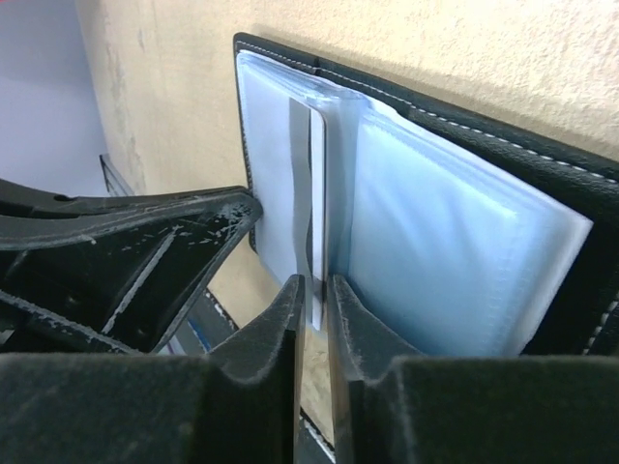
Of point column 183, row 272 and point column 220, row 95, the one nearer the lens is point column 183, row 272.
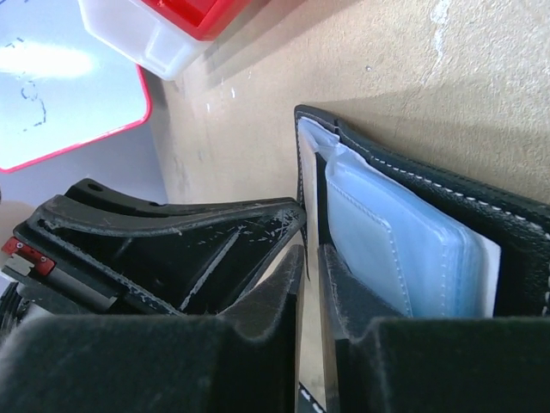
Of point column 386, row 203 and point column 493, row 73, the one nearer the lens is point column 493, row 73.
